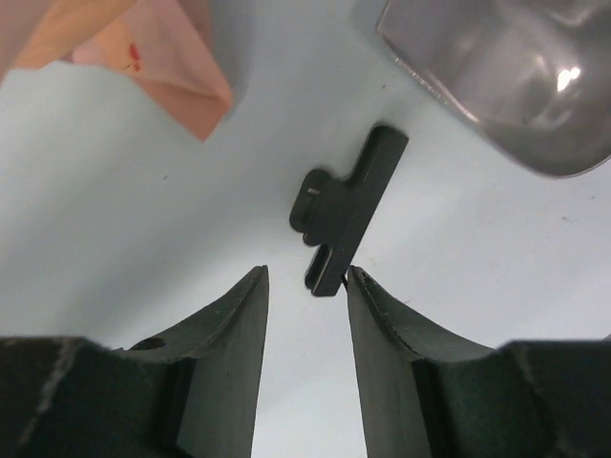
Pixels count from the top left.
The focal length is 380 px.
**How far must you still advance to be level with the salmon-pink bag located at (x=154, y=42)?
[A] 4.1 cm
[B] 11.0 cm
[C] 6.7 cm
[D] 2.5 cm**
C

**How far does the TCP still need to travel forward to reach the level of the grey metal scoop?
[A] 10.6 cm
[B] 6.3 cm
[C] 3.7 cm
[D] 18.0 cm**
A

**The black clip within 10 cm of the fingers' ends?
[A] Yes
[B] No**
A

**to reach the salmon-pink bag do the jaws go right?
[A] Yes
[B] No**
B

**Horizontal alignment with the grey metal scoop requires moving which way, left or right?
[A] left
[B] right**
B

